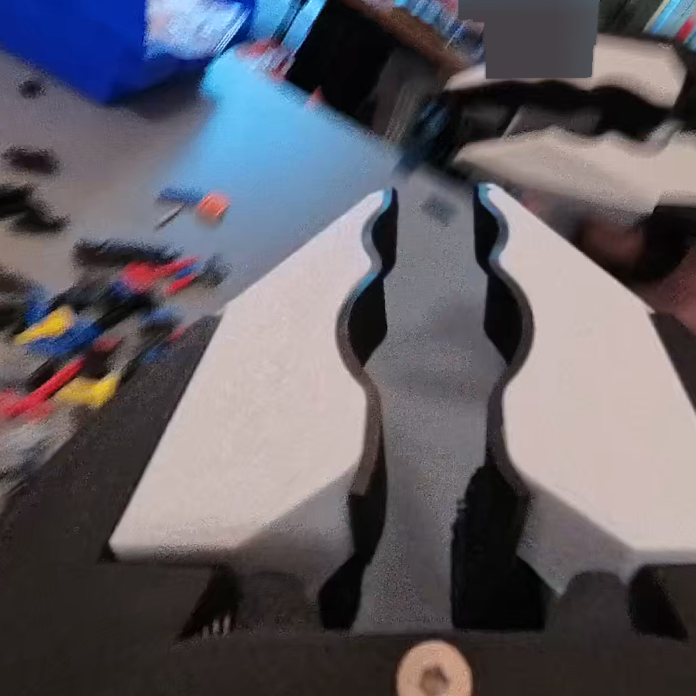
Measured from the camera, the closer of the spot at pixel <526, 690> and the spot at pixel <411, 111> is the spot at pixel <526, 690>.
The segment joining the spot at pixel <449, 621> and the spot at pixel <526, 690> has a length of 24.0 cm.
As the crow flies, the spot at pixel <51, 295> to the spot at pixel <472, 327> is 27.3 cm.
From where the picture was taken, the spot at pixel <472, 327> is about 45.3 cm away.
